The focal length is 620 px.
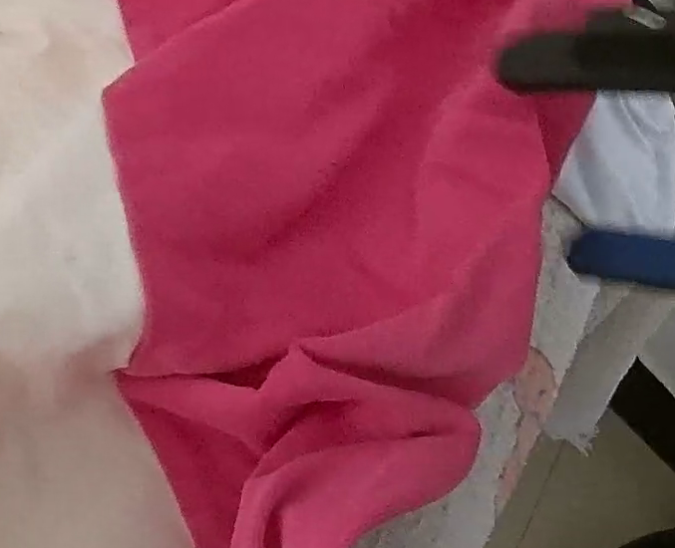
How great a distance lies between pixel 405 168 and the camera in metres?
0.167

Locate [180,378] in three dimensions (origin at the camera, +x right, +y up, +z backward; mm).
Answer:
(-37, -24, -139)

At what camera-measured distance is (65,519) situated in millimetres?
122

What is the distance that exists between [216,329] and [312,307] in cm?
2.4

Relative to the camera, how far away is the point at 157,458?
13.5 cm

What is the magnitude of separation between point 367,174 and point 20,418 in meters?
0.109

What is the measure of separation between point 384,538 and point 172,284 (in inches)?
3.26

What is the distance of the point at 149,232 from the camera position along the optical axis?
5.87 inches

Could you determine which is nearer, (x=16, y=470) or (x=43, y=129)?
(x=16, y=470)

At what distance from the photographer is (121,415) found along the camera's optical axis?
0.456 ft

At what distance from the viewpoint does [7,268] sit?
0.448 feet

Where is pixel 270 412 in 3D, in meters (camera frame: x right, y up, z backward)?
(-0.014, -0.030, -0.130)

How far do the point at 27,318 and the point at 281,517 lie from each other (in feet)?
0.261

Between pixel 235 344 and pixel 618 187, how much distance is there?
6.72 inches

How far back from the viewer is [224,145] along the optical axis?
0.157m

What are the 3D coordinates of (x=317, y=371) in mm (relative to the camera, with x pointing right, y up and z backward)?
(-4, -20, -128)

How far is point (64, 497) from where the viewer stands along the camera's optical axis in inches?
4.92

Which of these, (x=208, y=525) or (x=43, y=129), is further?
(x=43, y=129)

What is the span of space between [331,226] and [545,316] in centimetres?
8.8

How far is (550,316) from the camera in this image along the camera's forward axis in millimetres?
204
